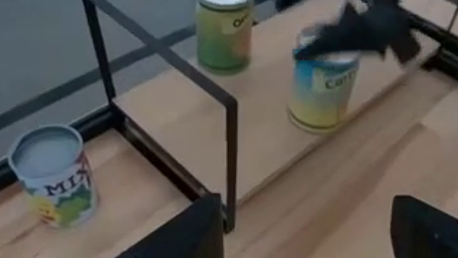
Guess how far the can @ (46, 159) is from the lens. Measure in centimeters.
42.4
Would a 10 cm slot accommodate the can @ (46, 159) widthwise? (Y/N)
Y
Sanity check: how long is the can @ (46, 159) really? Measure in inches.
3.9
